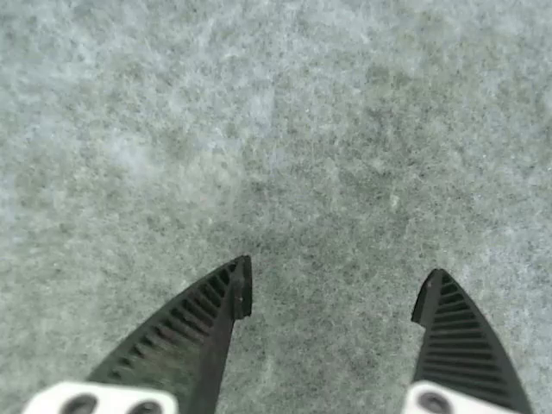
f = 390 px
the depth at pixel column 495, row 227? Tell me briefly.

Relative to the camera, pixel column 495, row 227 sits at a depth of 0.180 metres.

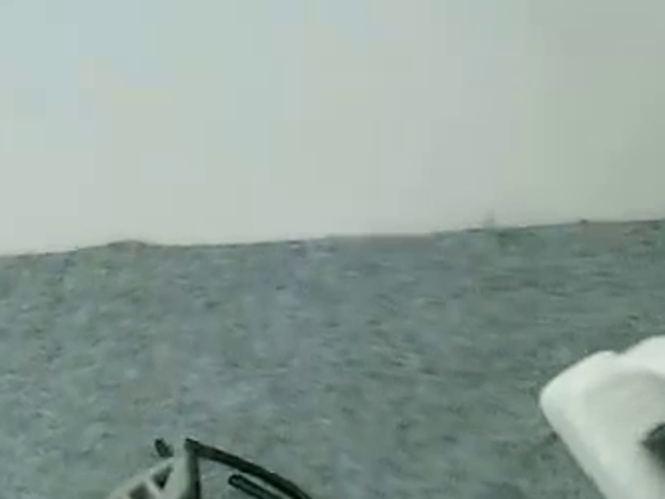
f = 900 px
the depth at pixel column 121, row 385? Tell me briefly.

Relative to the camera, pixel column 121, row 385 sits at a depth of 0.322 metres.

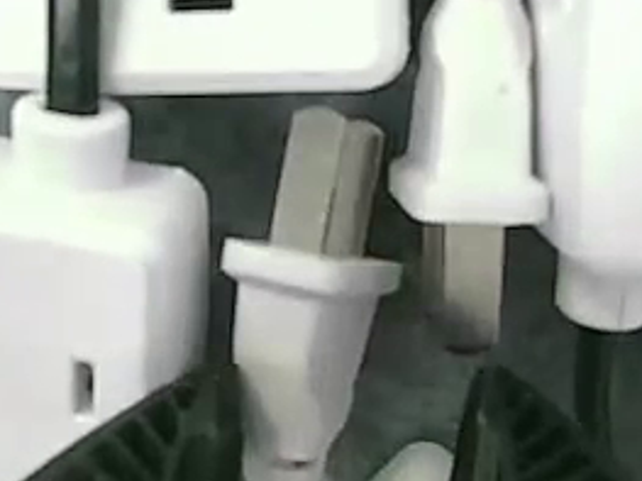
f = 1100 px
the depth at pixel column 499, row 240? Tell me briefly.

Relative to the camera, pixel column 499, row 240 sits at a depth of 0.118 metres.

